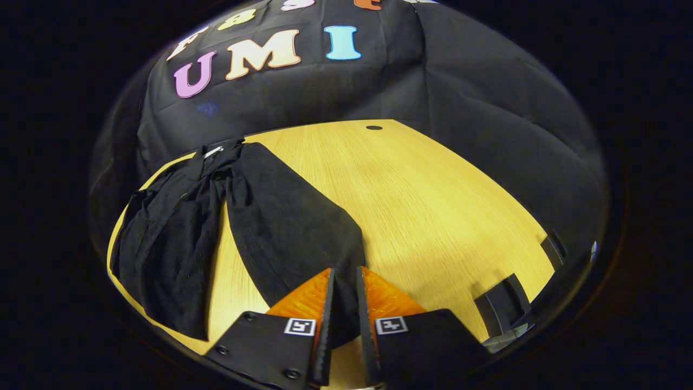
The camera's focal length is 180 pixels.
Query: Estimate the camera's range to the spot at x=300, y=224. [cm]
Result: 19.4 centimetres
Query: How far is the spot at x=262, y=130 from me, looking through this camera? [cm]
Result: 70.4 centimetres
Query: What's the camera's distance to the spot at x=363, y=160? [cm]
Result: 31.5 centimetres
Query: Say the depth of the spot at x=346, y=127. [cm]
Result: 51.4 centimetres
